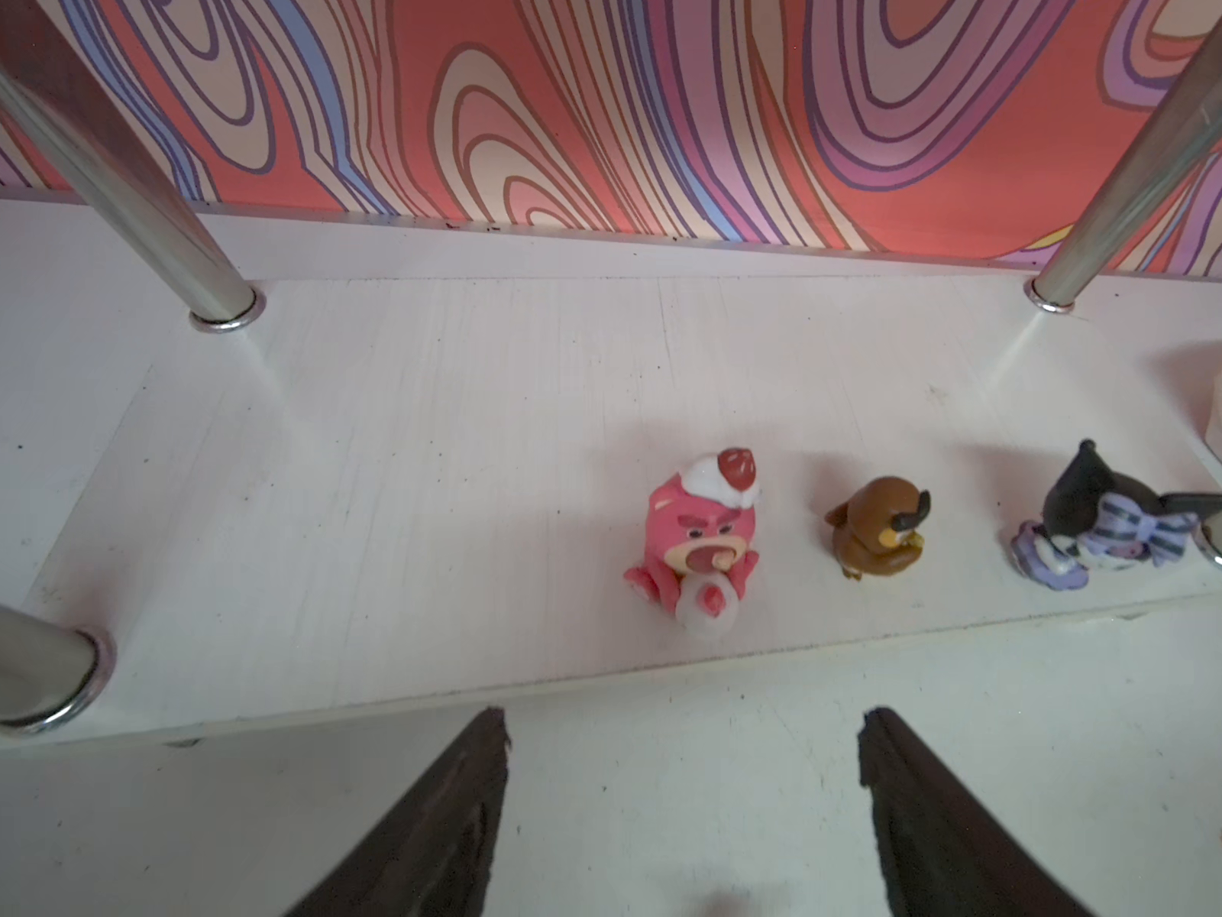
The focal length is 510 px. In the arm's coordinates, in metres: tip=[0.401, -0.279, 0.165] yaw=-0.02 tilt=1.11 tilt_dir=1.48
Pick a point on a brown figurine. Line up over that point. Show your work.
Brown figurine: pixel (876, 539)
Spot straight below the gripper: (628, 805)
Error right in the picture ~ 0.078 m
Error up in the picture ~ 0.070 m
Picture right, in the arm's axes = (cos(yaw), sin(yaw)) = (cos(-0.02), sin(-0.02)) = (1.000, -0.020)
Picture up, in the arm's axes = (-sin(yaw), cos(yaw)) = (0.020, 1.000)
Move = error right * picture right + error up * picture up = 0.078 * (1.000, -0.020) + 0.070 * (0.020, 1.000) = (0.079, 0.068) m
Goal = tip + move = (0.401, -0.279) + (0.079, 0.068) = (0.480, -0.211) m
Length of the move = sqrt(0.079**2 + 0.068**2) = 0.104 m
Already lined up (within 0.02 m)? 0.104 >= 0.02, so no
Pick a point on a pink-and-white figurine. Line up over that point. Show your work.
Pink-and-white figurine: pixel (698, 565)
Spot straight below the gripper: (628, 805)
Error right in the picture ~ 0.011 m
Error up in the picture ~ 0.053 m
Picture right, in the arm's axes = (cos(yaw), sin(yaw)) = (cos(-0.02), sin(-0.02)) = (1.000, -0.020)
Picture up, in the arm's axes = (-sin(yaw), cos(yaw)) = (0.020, 1.000)
Move = error right * picture right + error up * picture up = 0.011 * (1.000, -0.020) + 0.053 * (0.020, 1.000) = (0.012, 0.053) m
Goal = tip + move = (0.401, -0.279) + (0.012, 0.053) = (0.413, -0.226) m
Length of the move = sqrt(0.012**2 + 0.053**2) = 0.054 m
Already lined up (within 0.02 m)? 0.054 >= 0.02, so no
